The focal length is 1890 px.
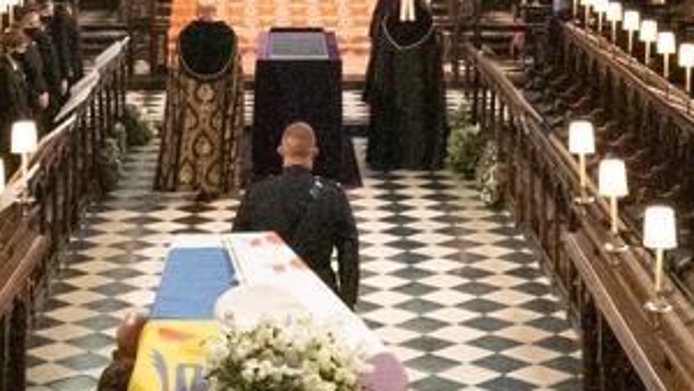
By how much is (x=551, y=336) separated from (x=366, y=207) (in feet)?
15.5

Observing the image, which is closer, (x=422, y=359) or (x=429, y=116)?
(x=422, y=359)

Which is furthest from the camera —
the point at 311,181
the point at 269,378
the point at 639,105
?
the point at 639,105

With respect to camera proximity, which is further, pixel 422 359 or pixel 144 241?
pixel 144 241

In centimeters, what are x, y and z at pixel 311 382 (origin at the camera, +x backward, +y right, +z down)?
(-538, -10, 53)

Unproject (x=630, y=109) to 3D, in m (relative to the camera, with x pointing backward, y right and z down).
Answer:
(-14.74, 2.20, -0.67)

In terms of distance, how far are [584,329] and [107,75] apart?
355 inches

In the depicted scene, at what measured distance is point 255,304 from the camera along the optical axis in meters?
6.43

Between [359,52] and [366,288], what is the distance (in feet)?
40.8

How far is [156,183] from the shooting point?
56.7 feet

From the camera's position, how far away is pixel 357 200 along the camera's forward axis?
17186mm

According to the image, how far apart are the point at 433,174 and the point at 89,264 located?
5143 mm

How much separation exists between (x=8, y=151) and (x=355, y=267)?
5.71 meters

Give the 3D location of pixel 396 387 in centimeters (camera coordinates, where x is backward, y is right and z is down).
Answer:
(-597, 16, 60)

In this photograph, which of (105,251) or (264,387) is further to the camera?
(105,251)

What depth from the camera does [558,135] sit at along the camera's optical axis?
14.0 m

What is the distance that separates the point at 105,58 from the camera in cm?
1777

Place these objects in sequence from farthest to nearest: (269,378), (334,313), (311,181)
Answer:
(311,181), (334,313), (269,378)

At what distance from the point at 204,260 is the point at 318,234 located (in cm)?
135

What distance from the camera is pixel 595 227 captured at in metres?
10.2

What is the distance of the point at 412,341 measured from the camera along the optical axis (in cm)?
1215

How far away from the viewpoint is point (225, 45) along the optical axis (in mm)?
16840

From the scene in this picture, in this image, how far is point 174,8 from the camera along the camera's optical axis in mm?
27151
